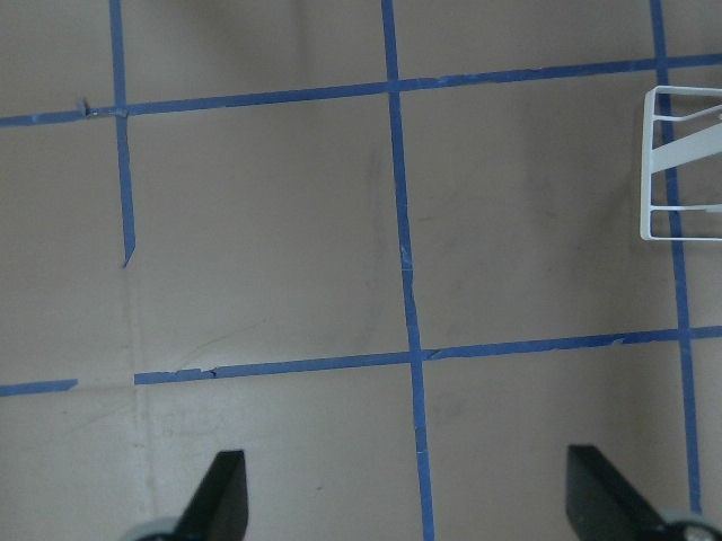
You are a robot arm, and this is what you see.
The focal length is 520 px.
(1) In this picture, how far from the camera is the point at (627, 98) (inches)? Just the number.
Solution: 18.2
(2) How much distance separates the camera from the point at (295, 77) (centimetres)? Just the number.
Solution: 46.5
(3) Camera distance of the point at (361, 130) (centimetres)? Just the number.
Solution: 46.4
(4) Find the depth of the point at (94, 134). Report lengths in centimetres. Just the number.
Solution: 46.7
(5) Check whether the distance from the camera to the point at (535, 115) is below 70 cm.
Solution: yep
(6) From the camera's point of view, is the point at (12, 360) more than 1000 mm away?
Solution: nope
